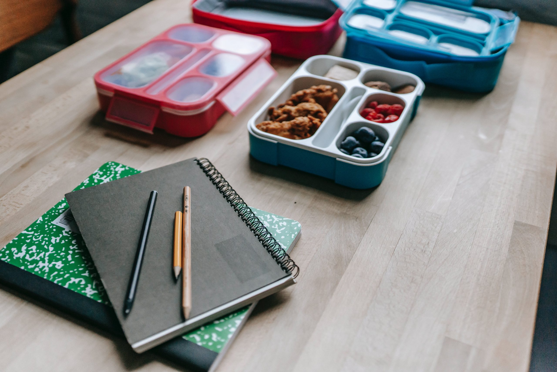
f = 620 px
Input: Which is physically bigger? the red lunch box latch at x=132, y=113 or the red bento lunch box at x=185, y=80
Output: red bento lunch box
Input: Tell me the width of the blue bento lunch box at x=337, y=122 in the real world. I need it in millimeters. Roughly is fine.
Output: 179
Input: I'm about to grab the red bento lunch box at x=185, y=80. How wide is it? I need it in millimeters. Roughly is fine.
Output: 153
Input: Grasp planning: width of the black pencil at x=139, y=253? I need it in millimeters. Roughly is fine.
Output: 8
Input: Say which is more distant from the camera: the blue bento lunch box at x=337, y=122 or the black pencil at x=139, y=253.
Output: blue bento lunch box
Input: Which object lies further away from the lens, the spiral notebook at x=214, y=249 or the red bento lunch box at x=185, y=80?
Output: red bento lunch box
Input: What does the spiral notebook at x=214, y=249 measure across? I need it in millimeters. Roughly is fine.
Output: 203
